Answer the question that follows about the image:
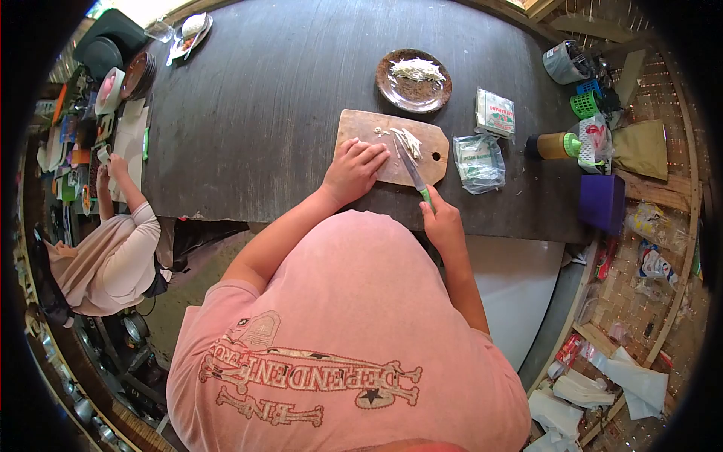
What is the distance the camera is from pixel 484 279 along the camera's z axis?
73.0 centimetres

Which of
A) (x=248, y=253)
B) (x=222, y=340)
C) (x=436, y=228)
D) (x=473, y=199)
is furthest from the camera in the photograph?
(x=473, y=199)

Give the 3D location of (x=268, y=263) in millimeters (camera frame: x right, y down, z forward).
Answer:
(-180, 53, 404)

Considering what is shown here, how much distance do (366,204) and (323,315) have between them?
1.154ft

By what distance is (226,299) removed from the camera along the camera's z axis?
0.973ft

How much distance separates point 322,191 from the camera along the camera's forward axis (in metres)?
0.491

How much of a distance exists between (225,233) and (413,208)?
38.50 inches

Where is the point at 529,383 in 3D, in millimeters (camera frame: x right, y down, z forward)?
(848, 767, 774)

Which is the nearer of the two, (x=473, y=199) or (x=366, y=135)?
(x=366, y=135)

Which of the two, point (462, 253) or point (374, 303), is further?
point (462, 253)

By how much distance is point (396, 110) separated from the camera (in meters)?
0.508

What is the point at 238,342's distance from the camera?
198 millimetres

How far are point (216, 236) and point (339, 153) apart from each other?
830 mm

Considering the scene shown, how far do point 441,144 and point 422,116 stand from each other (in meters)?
0.085

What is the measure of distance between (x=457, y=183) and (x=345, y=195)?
0.937 feet

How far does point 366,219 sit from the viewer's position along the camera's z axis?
0.431 m

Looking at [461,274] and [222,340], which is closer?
[222,340]

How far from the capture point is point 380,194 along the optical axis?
1.802 ft

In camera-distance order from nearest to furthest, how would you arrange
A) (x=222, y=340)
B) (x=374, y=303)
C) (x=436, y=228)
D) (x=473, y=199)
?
(x=222, y=340)
(x=374, y=303)
(x=436, y=228)
(x=473, y=199)

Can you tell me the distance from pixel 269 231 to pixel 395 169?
0.312 meters

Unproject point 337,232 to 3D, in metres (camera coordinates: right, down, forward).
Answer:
(-0.046, -0.004, 0.383)

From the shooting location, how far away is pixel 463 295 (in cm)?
42.7

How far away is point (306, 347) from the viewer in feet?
0.672
